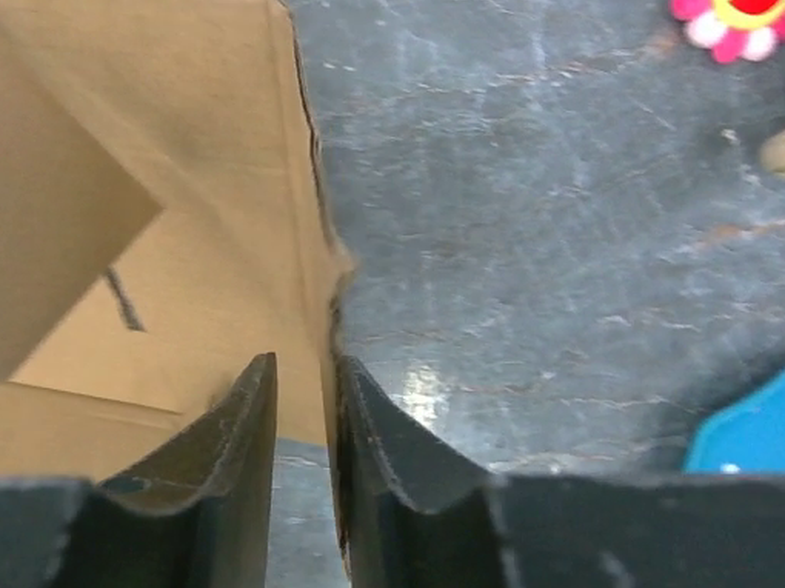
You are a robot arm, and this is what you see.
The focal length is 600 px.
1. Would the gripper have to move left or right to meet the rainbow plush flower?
Right, as far as I can tell.
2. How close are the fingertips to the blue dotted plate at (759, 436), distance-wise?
approx 23.6 centimetres
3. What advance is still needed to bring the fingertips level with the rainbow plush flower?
About 20.2 centimetres.
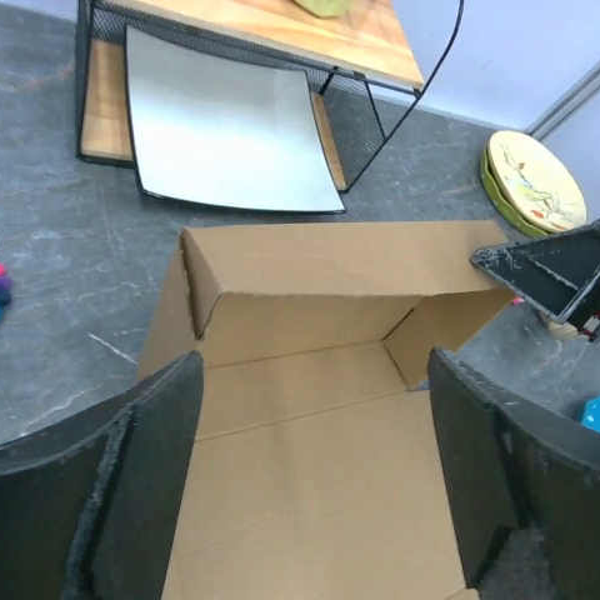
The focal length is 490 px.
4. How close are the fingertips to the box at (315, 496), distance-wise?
approx 29.9 centimetres
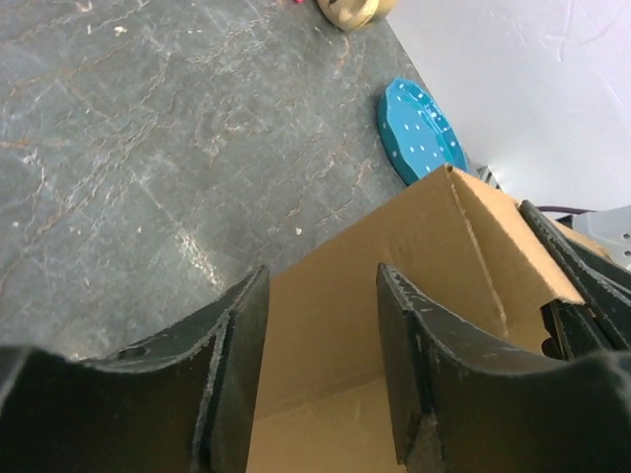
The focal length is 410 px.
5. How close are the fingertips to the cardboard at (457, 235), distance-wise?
approx 5.0 centimetres
